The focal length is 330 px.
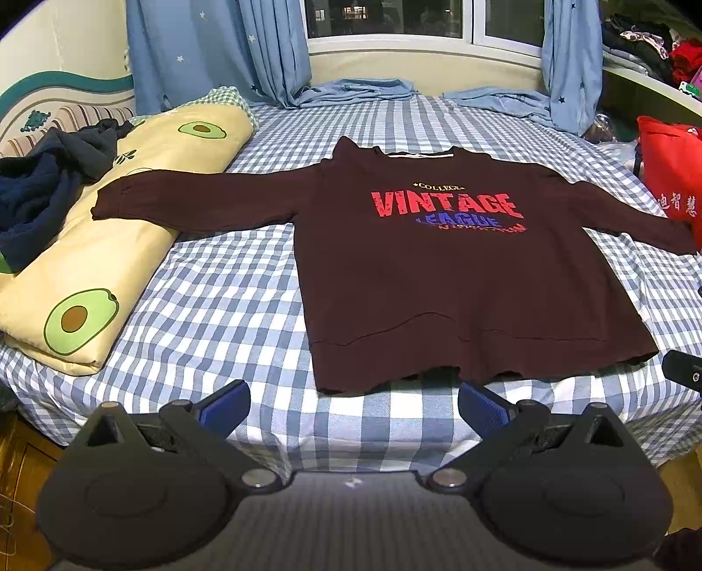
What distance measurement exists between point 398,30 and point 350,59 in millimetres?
310

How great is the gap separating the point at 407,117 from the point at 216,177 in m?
0.753

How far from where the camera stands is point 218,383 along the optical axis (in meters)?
0.342

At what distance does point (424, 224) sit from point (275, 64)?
112.7cm

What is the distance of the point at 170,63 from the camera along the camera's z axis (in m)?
1.087

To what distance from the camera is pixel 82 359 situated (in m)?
0.343

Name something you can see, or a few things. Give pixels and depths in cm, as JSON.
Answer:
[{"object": "avocado pillow", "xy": [109, 245], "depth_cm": 43.0}, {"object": "blue-and-white checked bed", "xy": [219, 307], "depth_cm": 43.4}, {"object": "dark maroon sweatshirt", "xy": [438, 286], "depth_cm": 41.1}]

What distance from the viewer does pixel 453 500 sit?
0.052 metres

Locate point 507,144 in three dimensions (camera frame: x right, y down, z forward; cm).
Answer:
(47.6, -49.3, 83.8)

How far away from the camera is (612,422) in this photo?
0.222 feet

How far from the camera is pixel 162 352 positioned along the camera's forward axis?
36.9 centimetres

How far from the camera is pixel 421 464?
312 mm

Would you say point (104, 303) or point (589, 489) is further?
point (104, 303)

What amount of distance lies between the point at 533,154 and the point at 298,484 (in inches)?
40.71

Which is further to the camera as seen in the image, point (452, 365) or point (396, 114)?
point (396, 114)

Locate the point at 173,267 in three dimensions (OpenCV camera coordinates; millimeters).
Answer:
(-315, -64, 503)

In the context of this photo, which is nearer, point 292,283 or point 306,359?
point 306,359

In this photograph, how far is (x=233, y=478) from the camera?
0.058 meters
